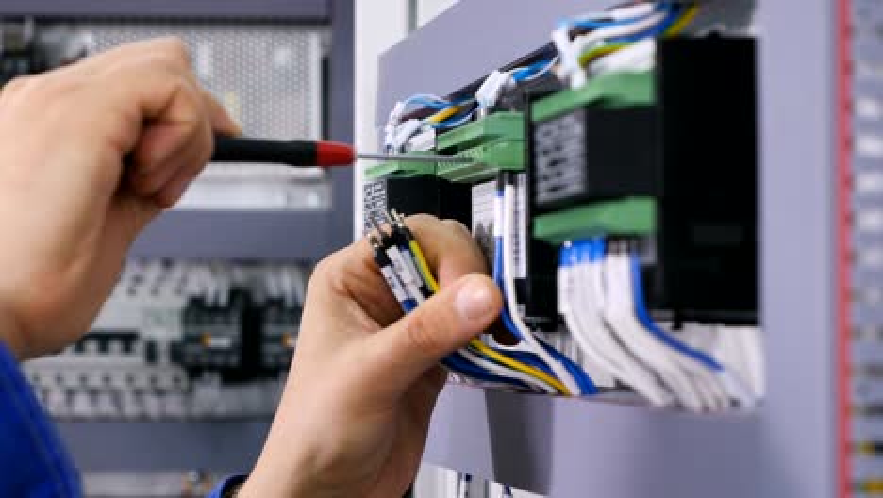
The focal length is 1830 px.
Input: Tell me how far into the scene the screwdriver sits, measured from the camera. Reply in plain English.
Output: The distance from the camera to the screwdriver comes out to 69.8 cm.
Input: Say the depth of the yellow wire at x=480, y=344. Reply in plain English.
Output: The yellow wire at x=480, y=344 has a depth from the camera of 74.1 cm.
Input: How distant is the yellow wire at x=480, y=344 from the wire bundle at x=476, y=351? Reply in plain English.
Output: Going straight from the wire bundle at x=476, y=351 to the yellow wire at x=480, y=344 covers 0.4 cm.
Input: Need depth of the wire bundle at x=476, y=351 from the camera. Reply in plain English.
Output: The wire bundle at x=476, y=351 sits 74.3 cm from the camera.
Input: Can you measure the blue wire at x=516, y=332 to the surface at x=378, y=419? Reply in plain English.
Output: The real-world distance between the blue wire at x=516, y=332 and the surface at x=378, y=419 is approximately 9.7 cm.
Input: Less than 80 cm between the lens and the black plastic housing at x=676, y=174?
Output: Yes.
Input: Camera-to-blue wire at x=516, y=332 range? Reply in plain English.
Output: The blue wire at x=516, y=332 sits 70.6 cm from the camera.
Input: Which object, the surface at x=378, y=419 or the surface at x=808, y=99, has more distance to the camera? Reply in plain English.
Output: Of the surface at x=378, y=419 and the surface at x=808, y=99, the more distant from the viewpoint is the surface at x=378, y=419.
